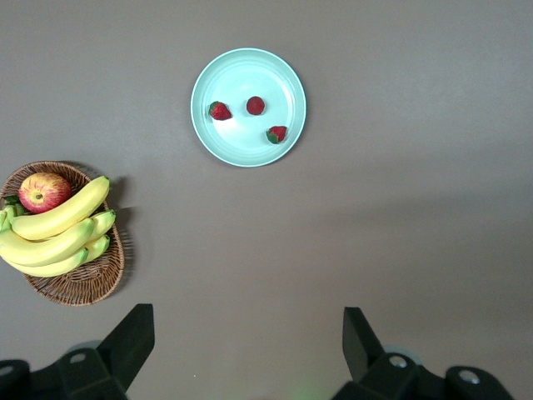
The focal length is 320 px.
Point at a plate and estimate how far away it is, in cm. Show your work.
Pixel: (241, 74)
Edges: (248, 48), (248, 167)
Span in the image = 167 − 48 = 119 px
Actual span ≈ 19.9 cm
Distance from the camera = focal length × actual span / span in the image = 320 × 19.9 / 119 = 53.5 cm
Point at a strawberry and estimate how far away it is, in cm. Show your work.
Pixel: (219, 112)
Edges: (211, 103), (226, 118)
Span in the image = √((226 − 211)² + (118 − 103)²) = 21 px
Actual span ≈ 3.4 cm
Distance from the camera = focal length × actual span / span in the image = 320 × 3.4 / 21 = 51.8 cm
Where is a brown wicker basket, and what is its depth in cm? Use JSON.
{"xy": [93, 281], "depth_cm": 63.3}
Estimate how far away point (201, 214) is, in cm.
61.5
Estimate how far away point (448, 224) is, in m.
0.613
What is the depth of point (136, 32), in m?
0.558
